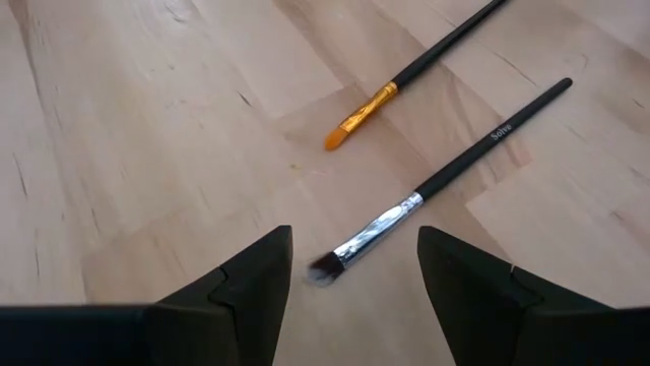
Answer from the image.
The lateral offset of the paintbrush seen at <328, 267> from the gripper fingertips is 1.0 cm to the left.
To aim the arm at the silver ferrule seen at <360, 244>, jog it 0.2 cm to the right and 0.8 cm down.
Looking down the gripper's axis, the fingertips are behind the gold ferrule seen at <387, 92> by 6.5 cm.
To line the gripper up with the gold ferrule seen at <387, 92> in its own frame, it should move 1.8 cm to the right and 4.4 cm up.
